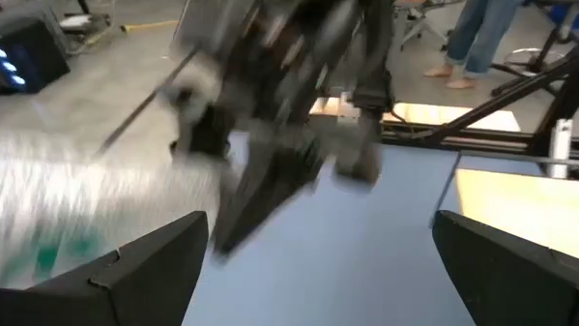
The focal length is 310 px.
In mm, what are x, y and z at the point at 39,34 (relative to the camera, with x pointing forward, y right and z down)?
(2532, -2013, -1033)

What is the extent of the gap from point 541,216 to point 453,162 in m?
0.327

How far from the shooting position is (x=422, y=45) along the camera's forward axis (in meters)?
2.867

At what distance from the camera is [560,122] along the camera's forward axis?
0.572m

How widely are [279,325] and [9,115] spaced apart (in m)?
2.891

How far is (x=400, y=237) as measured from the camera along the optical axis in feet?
1.874

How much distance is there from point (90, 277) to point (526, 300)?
9.4cm

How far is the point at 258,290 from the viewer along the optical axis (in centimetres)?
51.0

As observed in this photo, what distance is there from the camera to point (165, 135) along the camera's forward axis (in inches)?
83.22

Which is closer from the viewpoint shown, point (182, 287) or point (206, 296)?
point (182, 287)

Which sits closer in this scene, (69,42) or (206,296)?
(206,296)

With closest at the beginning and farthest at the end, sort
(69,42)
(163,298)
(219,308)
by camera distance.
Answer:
1. (163,298)
2. (219,308)
3. (69,42)

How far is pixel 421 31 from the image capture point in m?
3.000

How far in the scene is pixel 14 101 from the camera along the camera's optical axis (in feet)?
8.260

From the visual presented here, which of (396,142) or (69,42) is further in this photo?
(69,42)

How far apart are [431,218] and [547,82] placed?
323 mm

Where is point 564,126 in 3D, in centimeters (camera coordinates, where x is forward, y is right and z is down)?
(56.8, 50.6, -6.8)

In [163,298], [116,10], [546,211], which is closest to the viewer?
[163,298]

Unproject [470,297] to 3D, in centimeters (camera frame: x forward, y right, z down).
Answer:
(8.7, 5.1, 3.8)

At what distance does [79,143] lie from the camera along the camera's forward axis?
2.057 metres

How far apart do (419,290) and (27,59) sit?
3.184 meters

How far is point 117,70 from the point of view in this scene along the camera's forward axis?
2877 millimetres

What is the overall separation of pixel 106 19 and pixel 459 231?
14.431ft
